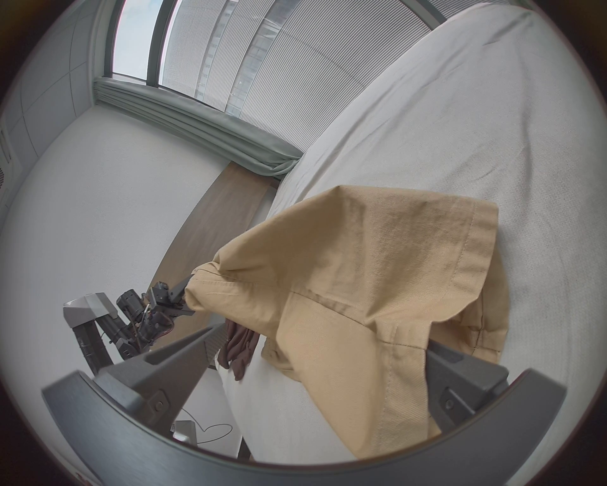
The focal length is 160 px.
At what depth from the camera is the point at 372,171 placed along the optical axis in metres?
0.280

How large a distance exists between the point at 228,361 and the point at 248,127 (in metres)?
1.390

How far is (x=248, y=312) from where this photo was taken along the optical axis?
8.65 inches

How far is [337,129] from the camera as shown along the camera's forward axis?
0.674 meters

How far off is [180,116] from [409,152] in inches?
61.79

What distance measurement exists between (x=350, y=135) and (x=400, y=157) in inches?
12.55

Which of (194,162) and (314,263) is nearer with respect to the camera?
(314,263)

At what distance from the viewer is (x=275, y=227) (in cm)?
18.5

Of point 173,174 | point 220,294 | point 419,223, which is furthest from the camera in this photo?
point 173,174

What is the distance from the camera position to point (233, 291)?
0.769ft

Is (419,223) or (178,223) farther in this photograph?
(178,223)

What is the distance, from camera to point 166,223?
85.6 cm

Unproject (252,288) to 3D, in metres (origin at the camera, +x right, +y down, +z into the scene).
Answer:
(-0.076, 0.068, 0.237)

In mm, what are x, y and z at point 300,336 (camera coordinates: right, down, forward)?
(-3, 98, 160)

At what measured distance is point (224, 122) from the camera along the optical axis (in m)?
0.961

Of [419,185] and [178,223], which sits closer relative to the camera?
[419,185]

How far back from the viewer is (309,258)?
187 millimetres

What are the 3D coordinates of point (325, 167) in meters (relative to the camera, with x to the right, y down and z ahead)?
(0.073, -0.252, 0.515)

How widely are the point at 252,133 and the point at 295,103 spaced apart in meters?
0.379

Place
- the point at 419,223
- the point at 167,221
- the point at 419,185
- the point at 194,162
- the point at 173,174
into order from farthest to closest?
the point at 194,162, the point at 173,174, the point at 167,221, the point at 419,185, the point at 419,223

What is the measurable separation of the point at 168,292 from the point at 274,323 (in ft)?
0.794

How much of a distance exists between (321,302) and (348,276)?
1.63 inches

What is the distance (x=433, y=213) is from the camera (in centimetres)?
10.1
